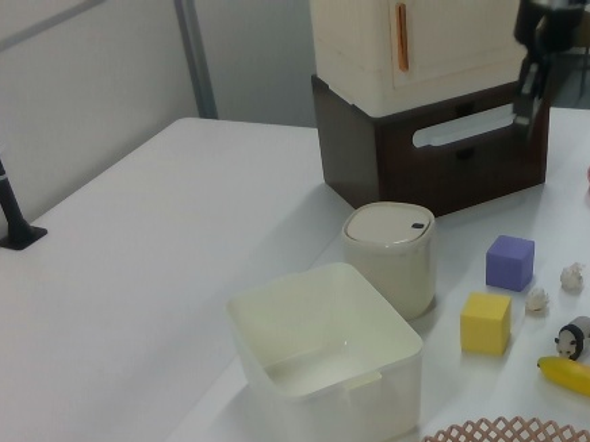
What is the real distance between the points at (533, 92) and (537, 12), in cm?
8.7
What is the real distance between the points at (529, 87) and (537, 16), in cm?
7.7
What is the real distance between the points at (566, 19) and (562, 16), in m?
0.006
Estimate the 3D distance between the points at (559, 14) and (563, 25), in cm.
1.3
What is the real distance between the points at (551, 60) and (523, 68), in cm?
4.0
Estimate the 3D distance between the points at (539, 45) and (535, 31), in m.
0.02
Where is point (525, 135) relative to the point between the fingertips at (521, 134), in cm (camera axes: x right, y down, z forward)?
0.3, 0.5, -1.5
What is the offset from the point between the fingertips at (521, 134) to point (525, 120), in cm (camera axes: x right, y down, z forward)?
0.1, -1.1, -2.8
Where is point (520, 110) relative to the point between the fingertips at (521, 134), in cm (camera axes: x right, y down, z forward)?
-1.0, -1.8, -5.4
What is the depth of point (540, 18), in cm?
93.3
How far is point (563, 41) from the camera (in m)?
0.95
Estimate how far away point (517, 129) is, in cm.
105.0
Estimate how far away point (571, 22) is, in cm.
93.6
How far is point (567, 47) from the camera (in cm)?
95.8
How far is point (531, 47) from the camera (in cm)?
95.7
